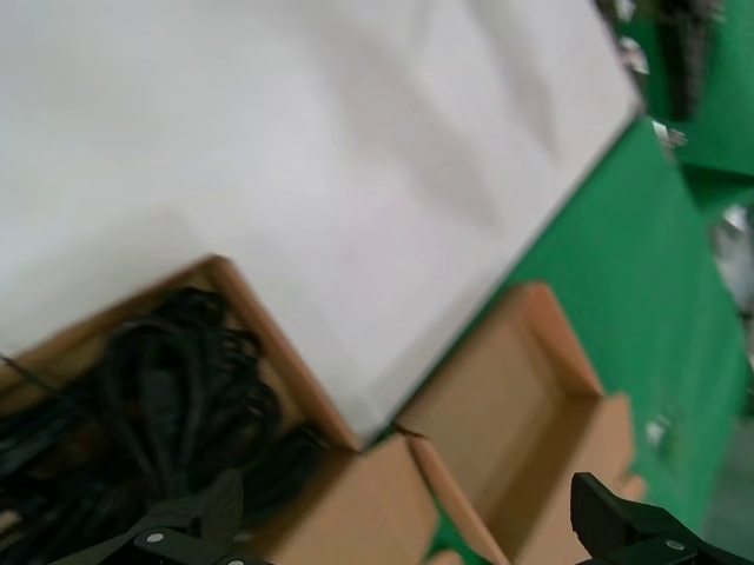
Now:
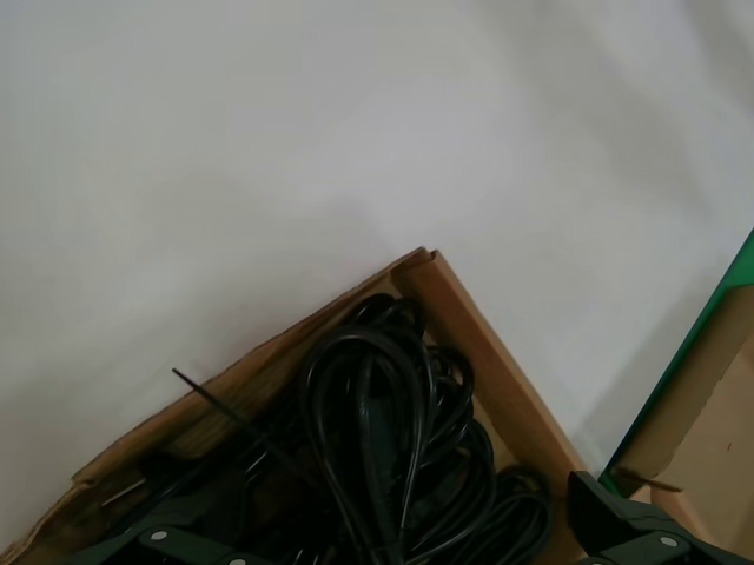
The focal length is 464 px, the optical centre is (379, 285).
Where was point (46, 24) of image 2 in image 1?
out of view
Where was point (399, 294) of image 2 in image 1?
[209, 287]
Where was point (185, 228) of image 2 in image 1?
[7, 229]
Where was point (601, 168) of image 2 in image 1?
[403, 186]
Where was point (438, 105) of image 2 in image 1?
[256, 129]
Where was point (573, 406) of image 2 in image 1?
[359, 376]
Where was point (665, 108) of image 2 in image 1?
[466, 138]
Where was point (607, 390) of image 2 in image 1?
[390, 364]
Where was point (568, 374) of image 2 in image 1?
[357, 352]
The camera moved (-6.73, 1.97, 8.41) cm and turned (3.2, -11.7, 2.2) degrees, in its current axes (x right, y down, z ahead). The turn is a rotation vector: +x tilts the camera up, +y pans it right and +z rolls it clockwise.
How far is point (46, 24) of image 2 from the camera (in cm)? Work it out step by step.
Match in image 1: out of view, so can't triangulate
Depth ≈ 22.4 cm
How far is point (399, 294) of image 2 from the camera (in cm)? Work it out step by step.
Match in image 1: (209, 287)
Lens distortion: small
Corrected for the turn = (209, 287) rotated by (-3.2, 11.7, -2.2) degrees = (311, 317)
Disparity in x = 311 - 399 = -88 px
Pixels from centre = 311 - 379 = -68 px
Depth = (focal length × move right - pixels from centre × move ahead) / disparity = (464 × (-6.73) - (-68) × 8.41) / (-88) = (-3122.72 - (-571.88)) / (-88) = -2550.84 / (-88) = 29.0 cm
